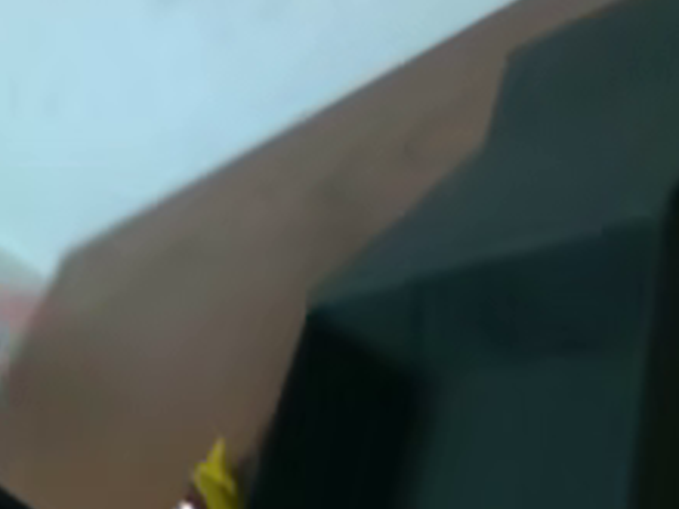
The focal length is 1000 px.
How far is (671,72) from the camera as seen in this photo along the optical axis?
0.492 meters

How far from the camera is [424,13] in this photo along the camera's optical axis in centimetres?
74.4

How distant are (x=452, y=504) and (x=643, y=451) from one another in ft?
0.550

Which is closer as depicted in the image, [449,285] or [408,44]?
[449,285]

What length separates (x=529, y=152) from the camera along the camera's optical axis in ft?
1.638

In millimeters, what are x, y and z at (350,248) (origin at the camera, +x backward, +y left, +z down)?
(-646, -5, -5)

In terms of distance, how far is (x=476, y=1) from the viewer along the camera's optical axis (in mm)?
721

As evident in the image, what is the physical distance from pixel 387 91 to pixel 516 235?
0.354m

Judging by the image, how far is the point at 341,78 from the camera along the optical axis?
825mm

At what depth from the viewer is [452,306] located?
447 millimetres

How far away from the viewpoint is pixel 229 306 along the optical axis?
0.732 meters

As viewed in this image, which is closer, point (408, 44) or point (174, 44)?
point (408, 44)

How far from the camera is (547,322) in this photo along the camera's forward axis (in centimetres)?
43.6

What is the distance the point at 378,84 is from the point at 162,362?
0.868ft

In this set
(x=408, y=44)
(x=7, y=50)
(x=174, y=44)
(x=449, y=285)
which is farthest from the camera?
(x=7, y=50)

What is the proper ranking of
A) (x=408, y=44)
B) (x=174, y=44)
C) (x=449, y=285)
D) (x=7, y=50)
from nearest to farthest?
(x=449, y=285), (x=408, y=44), (x=174, y=44), (x=7, y=50)

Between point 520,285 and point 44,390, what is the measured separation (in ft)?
2.046

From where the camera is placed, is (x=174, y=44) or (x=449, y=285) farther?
(x=174, y=44)

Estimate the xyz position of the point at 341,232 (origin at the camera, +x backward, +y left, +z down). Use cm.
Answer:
(-66.6, 0.1, -1.5)

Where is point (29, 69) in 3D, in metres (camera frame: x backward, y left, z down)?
(-0.936, 0.302, -0.180)

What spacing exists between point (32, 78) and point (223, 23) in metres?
0.253

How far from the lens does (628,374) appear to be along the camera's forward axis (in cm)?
42.1

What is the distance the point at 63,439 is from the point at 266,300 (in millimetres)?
257
